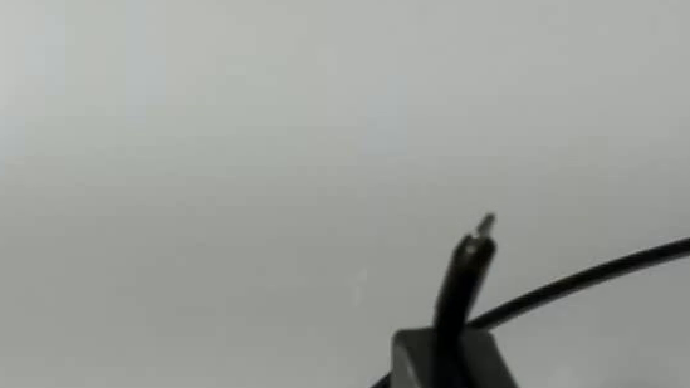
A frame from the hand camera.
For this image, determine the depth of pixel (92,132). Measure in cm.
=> 27.6 cm
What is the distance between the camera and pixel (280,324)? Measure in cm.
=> 27.0 cm
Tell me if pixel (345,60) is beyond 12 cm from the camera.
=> yes
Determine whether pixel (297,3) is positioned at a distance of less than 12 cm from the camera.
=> no
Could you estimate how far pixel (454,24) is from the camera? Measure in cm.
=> 28.5 cm
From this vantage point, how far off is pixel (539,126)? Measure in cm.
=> 28.2 cm
